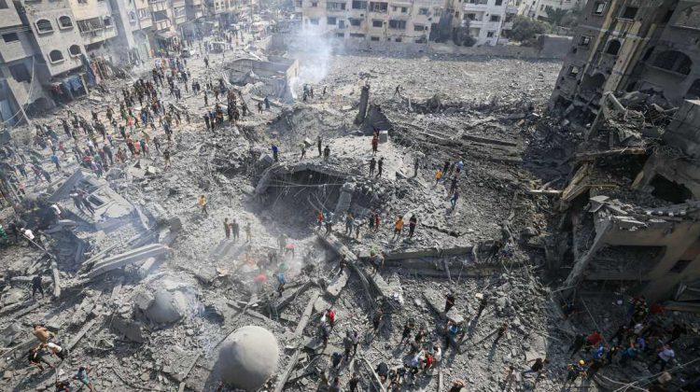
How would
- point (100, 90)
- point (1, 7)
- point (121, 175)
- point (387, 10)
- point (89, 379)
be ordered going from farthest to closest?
point (387, 10)
point (100, 90)
point (1, 7)
point (121, 175)
point (89, 379)

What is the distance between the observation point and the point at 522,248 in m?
16.7

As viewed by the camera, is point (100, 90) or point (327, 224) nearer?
point (327, 224)

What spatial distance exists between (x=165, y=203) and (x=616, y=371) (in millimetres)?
20406

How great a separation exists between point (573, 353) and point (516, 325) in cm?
201

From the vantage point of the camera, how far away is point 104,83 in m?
33.0

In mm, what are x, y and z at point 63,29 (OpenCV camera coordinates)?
(-23865, -13853, 29141)

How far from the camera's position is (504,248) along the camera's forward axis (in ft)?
52.6

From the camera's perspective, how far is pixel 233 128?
24719 millimetres

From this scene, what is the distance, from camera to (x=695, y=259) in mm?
14000

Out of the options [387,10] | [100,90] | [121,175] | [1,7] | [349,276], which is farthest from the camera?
[387,10]

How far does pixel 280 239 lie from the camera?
15.6 m

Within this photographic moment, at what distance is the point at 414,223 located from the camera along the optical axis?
15711 millimetres

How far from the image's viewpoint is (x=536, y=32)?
52.9 m

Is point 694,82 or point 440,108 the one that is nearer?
point 694,82

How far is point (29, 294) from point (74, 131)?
47.3 ft

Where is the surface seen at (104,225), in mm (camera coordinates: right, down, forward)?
(-11130, 1330, 15859)

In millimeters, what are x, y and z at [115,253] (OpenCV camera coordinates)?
(-9890, 2418, 14766)

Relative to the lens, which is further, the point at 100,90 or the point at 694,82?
the point at 100,90

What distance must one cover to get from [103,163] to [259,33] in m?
47.8

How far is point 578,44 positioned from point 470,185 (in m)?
19.0

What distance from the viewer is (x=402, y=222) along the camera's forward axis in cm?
1587

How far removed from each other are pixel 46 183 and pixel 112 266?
10431 millimetres
